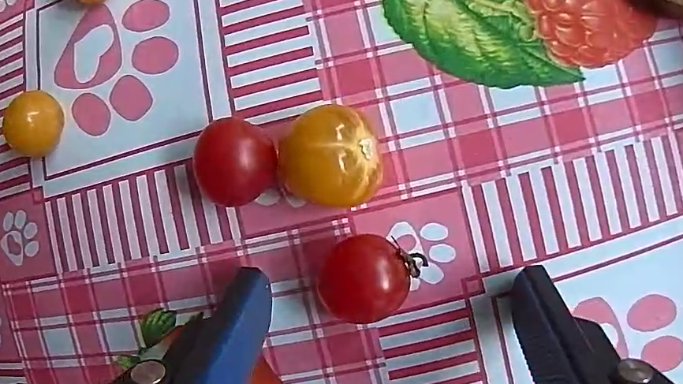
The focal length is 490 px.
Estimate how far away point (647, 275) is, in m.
0.124
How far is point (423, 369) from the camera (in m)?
0.123
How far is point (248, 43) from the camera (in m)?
0.132
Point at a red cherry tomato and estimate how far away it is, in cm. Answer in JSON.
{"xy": [236, 158], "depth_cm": 11.2}
